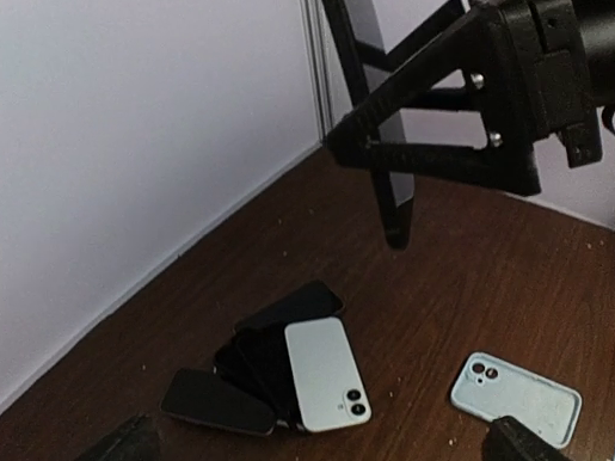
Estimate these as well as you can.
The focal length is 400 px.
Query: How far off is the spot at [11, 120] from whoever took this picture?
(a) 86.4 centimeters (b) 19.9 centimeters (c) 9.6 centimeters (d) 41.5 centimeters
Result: d
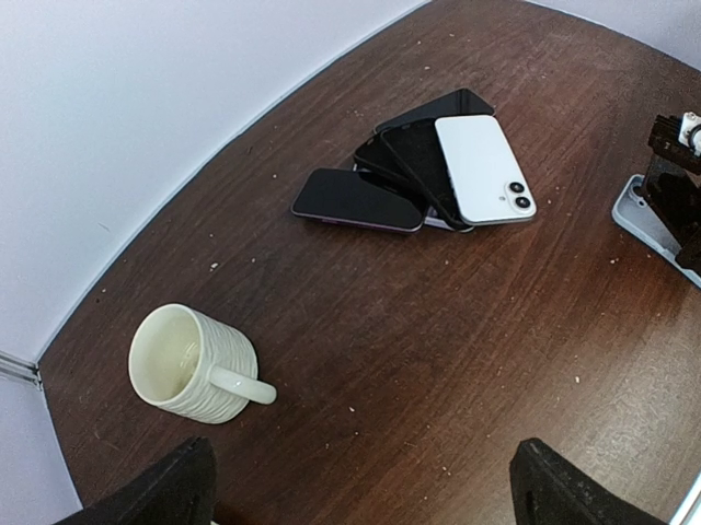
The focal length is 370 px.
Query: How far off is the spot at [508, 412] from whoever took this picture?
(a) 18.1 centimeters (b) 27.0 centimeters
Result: b
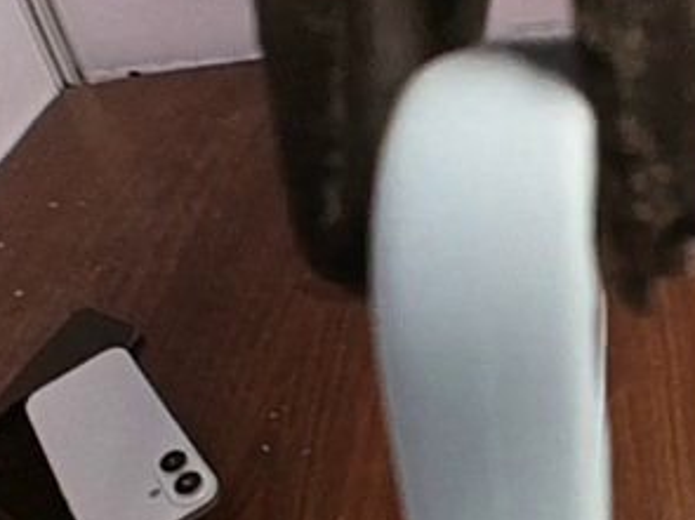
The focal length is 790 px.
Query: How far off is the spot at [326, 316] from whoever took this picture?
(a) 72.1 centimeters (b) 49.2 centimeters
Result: b
